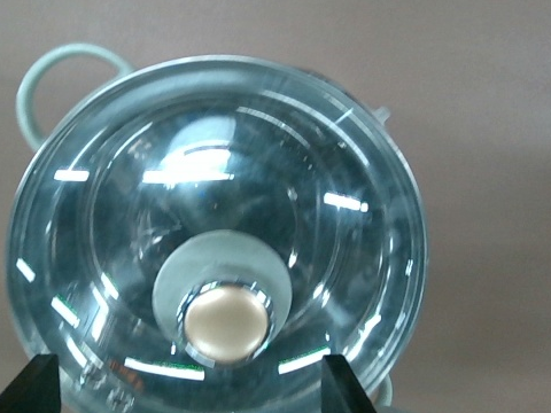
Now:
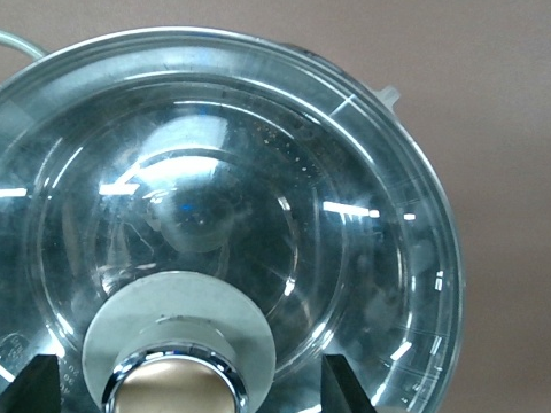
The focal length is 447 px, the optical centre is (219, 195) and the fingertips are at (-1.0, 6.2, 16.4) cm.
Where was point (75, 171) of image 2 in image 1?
[129, 157]
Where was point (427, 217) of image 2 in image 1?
[405, 212]
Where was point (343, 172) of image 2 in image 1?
[341, 170]
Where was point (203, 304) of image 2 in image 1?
[245, 255]
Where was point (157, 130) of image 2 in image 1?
[194, 128]
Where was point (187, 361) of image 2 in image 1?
[235, 290]
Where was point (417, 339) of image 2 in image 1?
[386, 313]
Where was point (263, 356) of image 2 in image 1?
[282, 299]
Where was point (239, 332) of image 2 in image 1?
[268, 277]
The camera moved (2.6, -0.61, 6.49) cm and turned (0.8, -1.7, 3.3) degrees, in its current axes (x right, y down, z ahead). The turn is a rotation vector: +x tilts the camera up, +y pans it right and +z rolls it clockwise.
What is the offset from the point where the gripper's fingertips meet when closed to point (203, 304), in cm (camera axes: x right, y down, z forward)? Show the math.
Match in image 1: (245, 255)
Lens distortion: small
With the camera's turn undone = (245, 255) rotated by (-0.8, 1.7, -3.3) degrees = (262, 260)
Disparity in x = 262 - 203 = 59 px
Pixels from centre = 262 - 219 = 43 px
Depth = (focal length × move right - pixels from centre × move ahead) / disparity = (447 × 2.6 - 43 × 6.49) / 59 = (1162.2 - 279.07) / 59 = 883.13 / 59 = 15.0 cm
Right of the camera = (x - centre x) × depth / focal length = (203 - 219) × 15.0 / 447 = -0.5 cm
Down from the camera = (y - centre y) × depth / focal length = (304 - 195) × 15.0 / 447 = 3.7 cm
Offset = (right, down, depth) - fingertips = (-0.5, 3.7, 15.0) - (-1.0, 6.2, 16.4) = (0.5, -2.5, -1.4) cm
Would the fingertips close on that exact spot? no
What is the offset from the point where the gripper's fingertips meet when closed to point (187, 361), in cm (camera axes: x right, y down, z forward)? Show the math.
Match in image 1: (235, 290)
Lens distortion: small
With the camera's turn undone = (235, 290) rotated by (-0.8, 1.7, -3.3) degrees = (254, 295)
Disparity in x = 254 - 187 = 67 px
Pixels from centre = 254 - 219 = 35 px
Depth = (focal length × move right - pixels from centre × move ahead) / disparity = (447 × 2.6 - 35 × 6.49) / 67 = (1162.2 - 227.15) / 67 = 935.05 / 67 = 14.0 cm
Right of the camera = (x - centre x) × depth / focal length = (187 - 219) × 14.0 / 447 = -1.0 cm
Down from the camera = (y - centre y) × depth / focal length = (361 - 195) × 14.0 / 447 = 5.2 cm
Offset = (right, down, depth) - fingertips = (-1.0, 5.2, 14.0) - (-1.0, 6.2, 16.4) = (0.0, -1.0, -2.4) cm
Would the fingertips close on that exact spot? maybe
